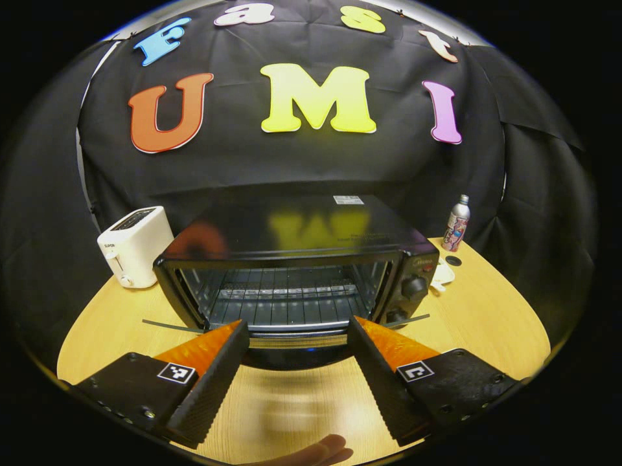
camera-to-black electric oven located at <301, 259> distance:
18.7 centimetres
pixel <449, 185> distance from viewpoint:
60.8 centimetres
white two-slot plastic toaster position in the image:
<135, 246>
pixel of the small metal spray can:
<457, 222>
3D distance between pixel <246, 385> and pixel <143, 344>:
20.4 centimetres
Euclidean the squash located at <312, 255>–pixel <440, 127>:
Not in view
